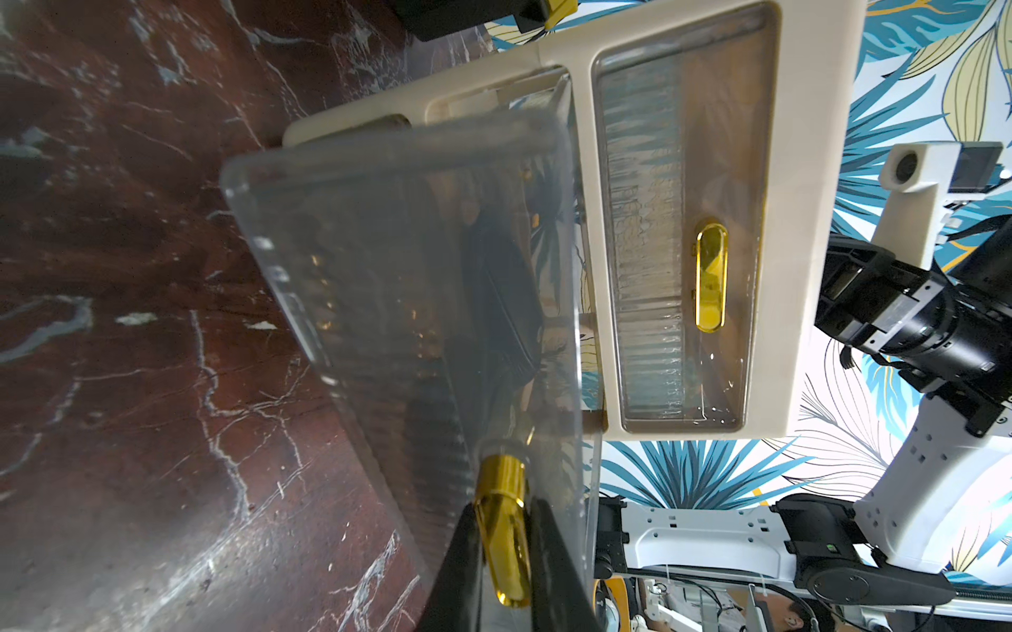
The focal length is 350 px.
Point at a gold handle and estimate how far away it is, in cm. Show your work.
Location: (711, 238)
Edge pixels: (711, 223), (711, 332)
Size in the image = 332 - 223 = 109 px
Physical size ≈ 5.5 cm
Depth = focal length × physical size / size in the image = 350 × 5.5 / 109 = 17.7 cm
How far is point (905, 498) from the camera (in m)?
0.363
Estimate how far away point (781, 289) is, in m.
0.167
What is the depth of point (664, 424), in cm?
22.7
